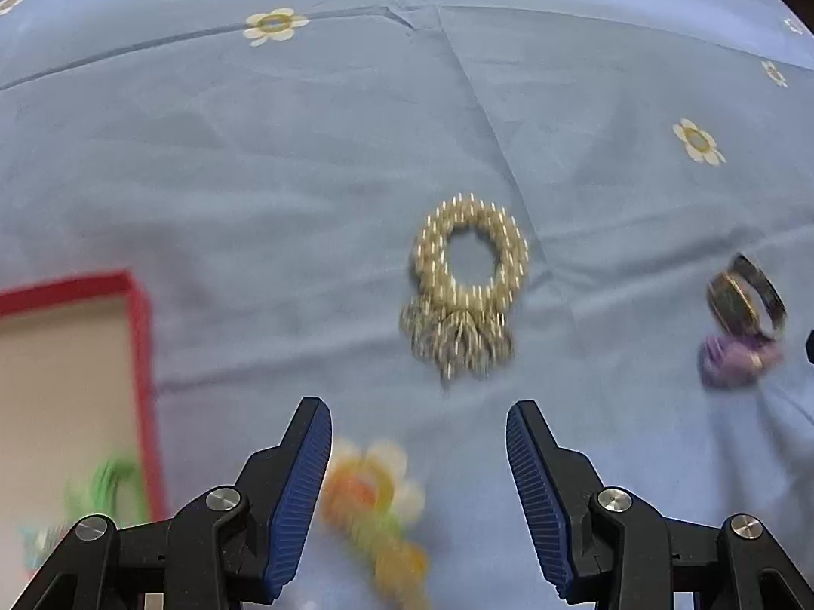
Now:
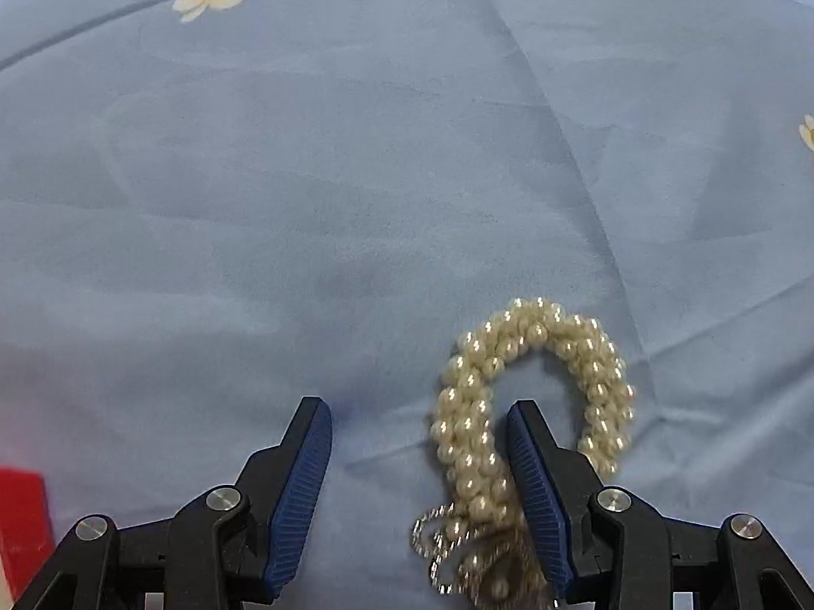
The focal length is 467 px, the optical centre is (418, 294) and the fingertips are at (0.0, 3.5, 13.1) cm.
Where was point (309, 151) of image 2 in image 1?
[339, 124]
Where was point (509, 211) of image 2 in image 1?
[454, 160]
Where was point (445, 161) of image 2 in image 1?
[418, 134]
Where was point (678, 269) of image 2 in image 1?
[563, 198]
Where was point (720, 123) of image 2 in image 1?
[604, 120]
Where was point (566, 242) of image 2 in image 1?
[488, 176]
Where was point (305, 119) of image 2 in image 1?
[338, 109]
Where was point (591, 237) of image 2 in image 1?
[503, 175]
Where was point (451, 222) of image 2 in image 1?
[421, 164]
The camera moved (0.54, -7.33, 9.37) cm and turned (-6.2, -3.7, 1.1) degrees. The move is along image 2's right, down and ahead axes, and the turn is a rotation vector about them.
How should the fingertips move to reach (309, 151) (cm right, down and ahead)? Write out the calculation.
In image 1: (339, 124)
Lens distortion: too large to triangulate
Depth: about 14.3 cm
Right of the camera: about -3.5 cm
Down from the camera: about -4.6 cm
From the fingertips = (right, down, depth) - fingertips = (-3.5, -4.6, 14.3) - (0.0, 3.5, 13.1) = (-3.5, -8.1, 1.2) cm
Between the fingers? no
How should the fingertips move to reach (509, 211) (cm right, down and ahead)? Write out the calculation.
In image 1: (454, 160)
Lens distortion: small
Without the rotation = (454, 160) rotated by (6.2, 3.7, -1.1) degrees = (483, 101)
Parallax in y = 101 - 211 = -110 px
Pixels from centre = 101 - 294 = -193 px
Depth = (focal length * move down - pixels from centre * move ahead) / parallax = (467 * (-7.33) - (-193) * 9.37) / (-110) = (-3423.11 - (-1808.41)) / (-110) = -1614.7 / (-110) = 14.7 cm
Right of the camera = (x - centre x) * depth / focal length = (509 - 418) * 14.7 / 467 = 2.9 cm
Down from the camera = (y - centre y) * depth / focal length = (211 - 294) * 14.7 / 467 = -2.6 cm
From the fingertips = (right, down, depth) - fingertips = (2.9, -2.6, 14.7) - (0.0, 3.5, 13.1) = (2.9, -6.1, 1.6) cm
Between the fingers? no
